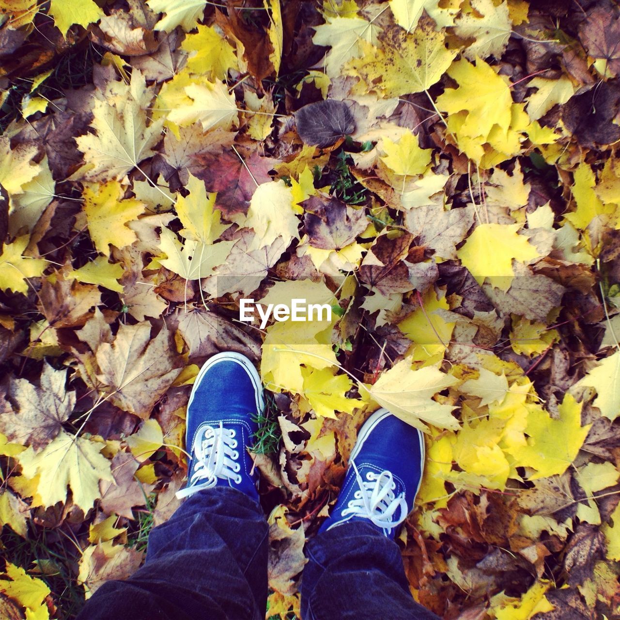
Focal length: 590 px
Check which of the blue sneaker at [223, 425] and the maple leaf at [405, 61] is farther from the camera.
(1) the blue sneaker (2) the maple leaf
(1) the blue sneaker
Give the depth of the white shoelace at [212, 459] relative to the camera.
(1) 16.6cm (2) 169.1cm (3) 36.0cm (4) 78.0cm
(4) 78.0cm
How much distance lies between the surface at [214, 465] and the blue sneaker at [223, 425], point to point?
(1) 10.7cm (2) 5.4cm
(2) 5.4cm
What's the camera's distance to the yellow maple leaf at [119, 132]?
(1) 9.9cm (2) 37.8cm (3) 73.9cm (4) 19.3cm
(3) 73.9cm
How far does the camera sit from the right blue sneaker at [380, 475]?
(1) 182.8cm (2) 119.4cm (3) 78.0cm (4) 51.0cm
(3) 78.0cm
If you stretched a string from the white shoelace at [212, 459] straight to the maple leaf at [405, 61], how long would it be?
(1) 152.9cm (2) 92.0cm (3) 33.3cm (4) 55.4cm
(4) 55.4cm
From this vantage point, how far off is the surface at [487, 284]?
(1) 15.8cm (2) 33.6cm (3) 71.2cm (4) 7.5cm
(3) 71.2cm
